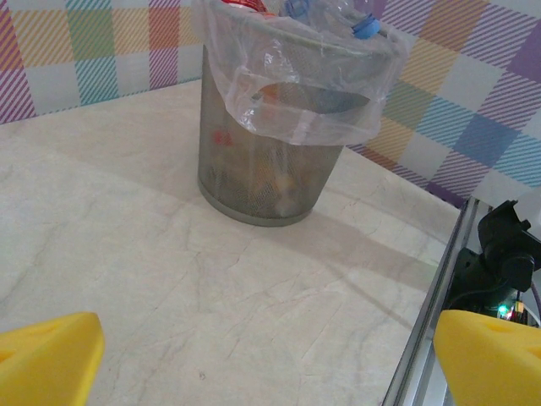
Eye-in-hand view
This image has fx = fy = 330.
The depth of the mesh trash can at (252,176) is 0.454 m.
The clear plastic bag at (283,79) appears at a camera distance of 0.338 m.
